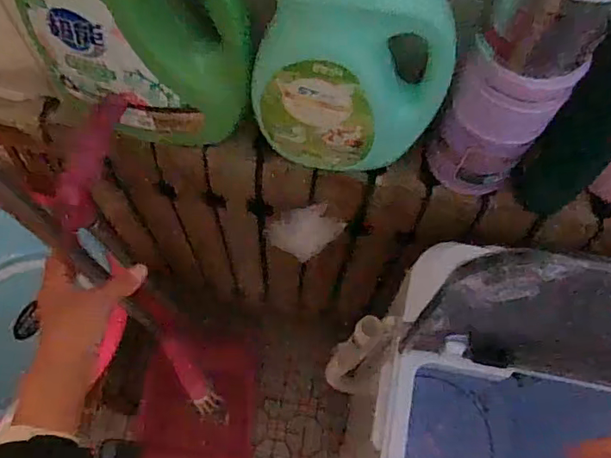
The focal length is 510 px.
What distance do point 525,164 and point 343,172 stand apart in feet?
0.595

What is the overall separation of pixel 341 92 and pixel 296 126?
7.0cm

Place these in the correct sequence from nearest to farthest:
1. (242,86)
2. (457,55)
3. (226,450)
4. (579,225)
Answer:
(457,55) → (242,86) → (579,225) → (226,450)

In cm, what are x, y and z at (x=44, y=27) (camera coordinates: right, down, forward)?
(-22.3, -17.2, 43.9)

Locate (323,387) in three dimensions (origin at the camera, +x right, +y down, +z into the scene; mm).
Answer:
(41, 358, 1156)

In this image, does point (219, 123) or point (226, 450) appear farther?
point (226, 450)

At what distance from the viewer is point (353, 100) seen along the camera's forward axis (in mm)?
438

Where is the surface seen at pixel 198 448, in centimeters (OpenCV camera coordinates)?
(-22.8, 46.8, 109.5)

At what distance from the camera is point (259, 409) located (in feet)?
3.662

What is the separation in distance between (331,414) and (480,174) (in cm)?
80.2

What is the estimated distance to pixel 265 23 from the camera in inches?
16.98

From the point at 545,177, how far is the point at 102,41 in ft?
1.417

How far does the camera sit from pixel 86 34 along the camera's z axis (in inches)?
16.71

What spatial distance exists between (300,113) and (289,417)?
2.754 ft

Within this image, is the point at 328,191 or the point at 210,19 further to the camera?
the point at 328,191

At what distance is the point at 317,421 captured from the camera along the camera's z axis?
3.740 feet

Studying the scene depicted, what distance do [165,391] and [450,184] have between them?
82.2 cm

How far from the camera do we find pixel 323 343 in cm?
116.8

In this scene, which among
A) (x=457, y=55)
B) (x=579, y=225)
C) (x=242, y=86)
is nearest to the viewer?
(x=457, y=55)

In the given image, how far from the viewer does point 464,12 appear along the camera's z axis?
0.400 metres

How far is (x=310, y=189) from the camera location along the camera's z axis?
57.8cm

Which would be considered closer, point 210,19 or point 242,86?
point 210,19

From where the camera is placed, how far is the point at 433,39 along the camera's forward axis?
0.421 m
